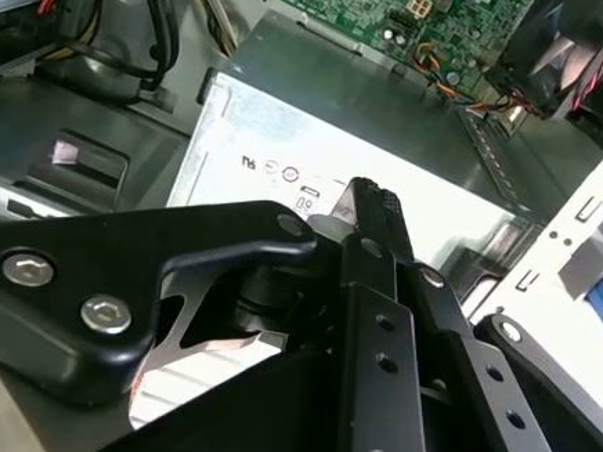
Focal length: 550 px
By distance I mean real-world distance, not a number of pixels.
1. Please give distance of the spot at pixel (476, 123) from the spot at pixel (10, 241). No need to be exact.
30 cm
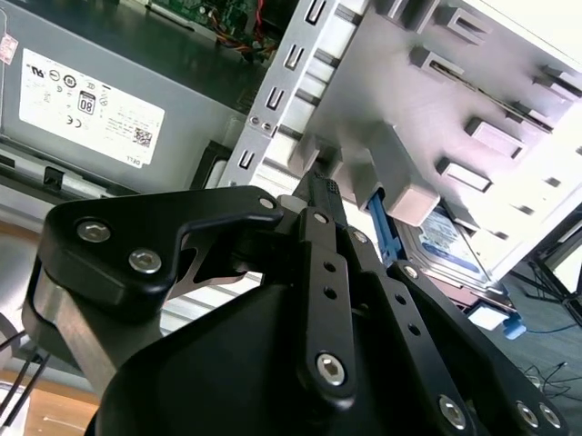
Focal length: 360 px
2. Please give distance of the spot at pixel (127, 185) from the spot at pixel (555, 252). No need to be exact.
150 cm
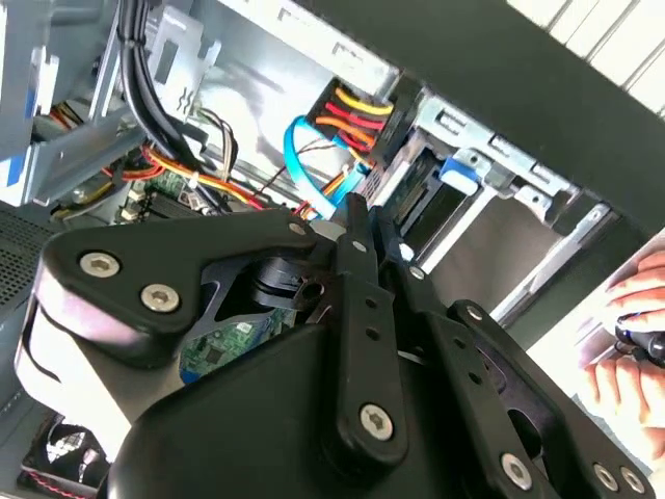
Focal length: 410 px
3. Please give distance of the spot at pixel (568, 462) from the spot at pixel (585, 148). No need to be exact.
12 cm
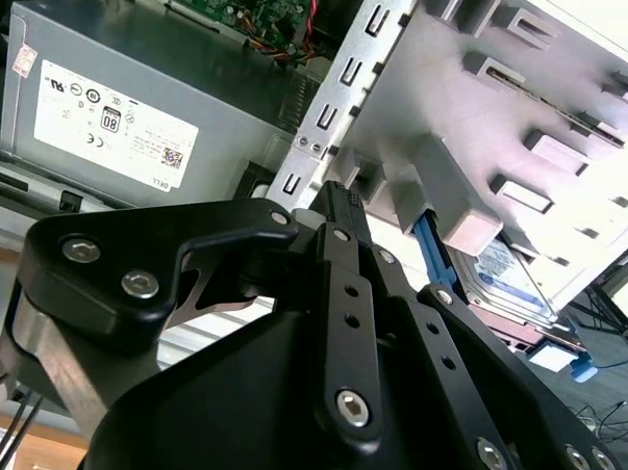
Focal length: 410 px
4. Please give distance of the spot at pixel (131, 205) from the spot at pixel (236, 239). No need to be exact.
15 cm
